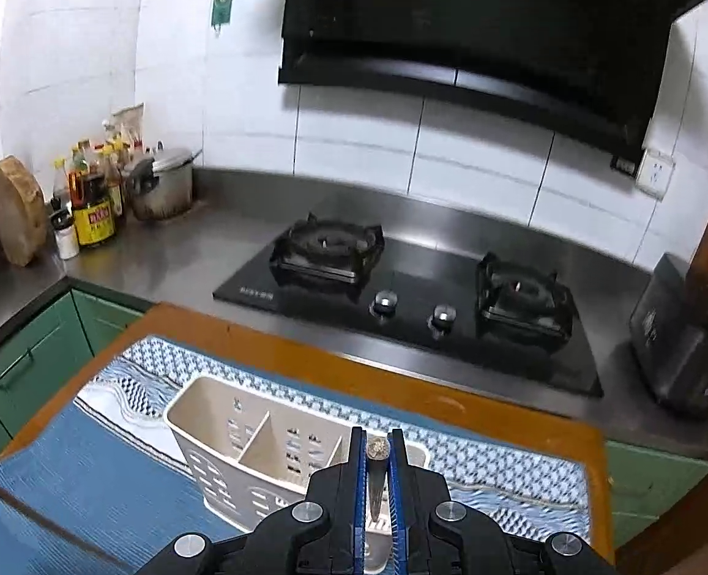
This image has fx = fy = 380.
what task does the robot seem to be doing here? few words placing a thin tapered stick-like item into the divided basket
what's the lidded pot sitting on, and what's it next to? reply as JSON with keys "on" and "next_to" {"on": "countertop", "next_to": "sauce bottles"}
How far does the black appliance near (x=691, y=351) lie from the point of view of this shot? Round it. ~0.46 metres.
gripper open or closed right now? closed, around a thin object
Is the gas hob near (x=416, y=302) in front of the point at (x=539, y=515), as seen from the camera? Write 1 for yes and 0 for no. 0
